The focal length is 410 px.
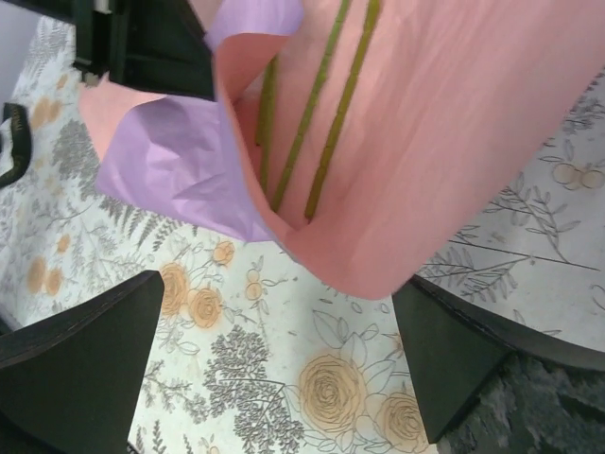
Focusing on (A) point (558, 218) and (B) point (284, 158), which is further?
(B) point (284, 158)

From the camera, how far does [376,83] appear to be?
24.4cm

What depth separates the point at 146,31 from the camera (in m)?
0.253

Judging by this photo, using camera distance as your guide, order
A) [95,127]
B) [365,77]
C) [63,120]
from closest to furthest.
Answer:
[365,77] < [95,127] < [63,120]

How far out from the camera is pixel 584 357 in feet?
0.255

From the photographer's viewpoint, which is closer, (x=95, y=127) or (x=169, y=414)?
(x=169, y=414)

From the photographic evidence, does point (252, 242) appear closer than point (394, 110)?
No

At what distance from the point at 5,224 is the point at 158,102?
1.069 ft

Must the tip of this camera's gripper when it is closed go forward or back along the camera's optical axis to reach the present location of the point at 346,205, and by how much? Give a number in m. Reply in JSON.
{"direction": "forward", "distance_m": 0.087}

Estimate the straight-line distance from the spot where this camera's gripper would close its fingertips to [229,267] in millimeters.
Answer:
133

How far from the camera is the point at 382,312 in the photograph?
21.4cm

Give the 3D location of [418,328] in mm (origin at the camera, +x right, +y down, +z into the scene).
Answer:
(36, 31, 128)

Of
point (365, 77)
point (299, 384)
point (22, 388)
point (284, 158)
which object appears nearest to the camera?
point (22, 388)

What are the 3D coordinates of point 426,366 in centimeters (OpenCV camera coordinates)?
(3.6, 4.1, 12.0)

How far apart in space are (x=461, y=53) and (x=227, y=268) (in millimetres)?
187

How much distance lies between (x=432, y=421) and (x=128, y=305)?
0.305 ft

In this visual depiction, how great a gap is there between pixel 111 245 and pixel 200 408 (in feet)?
0.567

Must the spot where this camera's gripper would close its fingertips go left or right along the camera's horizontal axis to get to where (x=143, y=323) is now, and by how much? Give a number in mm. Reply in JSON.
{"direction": "left", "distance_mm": 42}

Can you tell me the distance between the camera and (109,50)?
251mm

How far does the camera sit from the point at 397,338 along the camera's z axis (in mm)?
206

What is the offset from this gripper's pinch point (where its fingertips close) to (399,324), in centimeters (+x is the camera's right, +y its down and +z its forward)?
(4.4, 1.5, 0.0)

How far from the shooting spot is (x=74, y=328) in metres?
0.088

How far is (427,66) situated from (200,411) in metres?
0.249

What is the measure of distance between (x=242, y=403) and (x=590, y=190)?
0.693 feet

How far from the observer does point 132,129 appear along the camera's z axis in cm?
30.2

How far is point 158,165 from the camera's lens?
0.297 meters

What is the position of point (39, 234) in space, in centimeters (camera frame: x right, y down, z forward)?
(-29.0, 0.8, 43.1)
